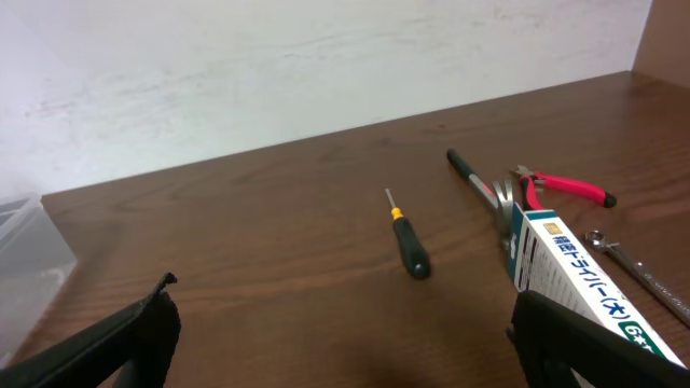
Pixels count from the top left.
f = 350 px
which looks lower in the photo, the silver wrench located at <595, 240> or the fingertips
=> The fingertips are lower in the photo.
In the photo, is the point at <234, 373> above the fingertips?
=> No.
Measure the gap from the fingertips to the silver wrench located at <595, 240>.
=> Around 30.7 cm to the silver wrench located at <595, 240>.
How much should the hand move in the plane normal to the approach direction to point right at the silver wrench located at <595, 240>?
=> To center the silver wrench located at <595, 240> on the tool axis, the gripper moves 22.2 cm to the right and 9.4 cm down.
